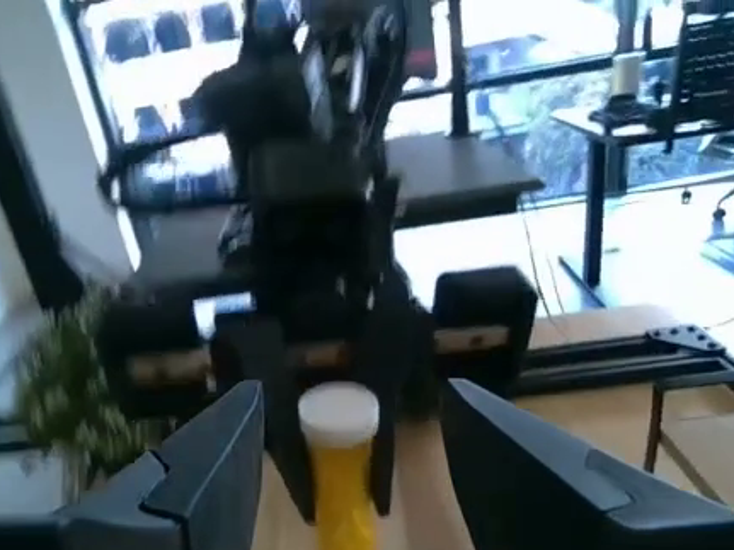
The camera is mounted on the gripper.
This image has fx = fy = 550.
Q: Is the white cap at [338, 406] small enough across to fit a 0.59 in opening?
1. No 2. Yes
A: 1. No
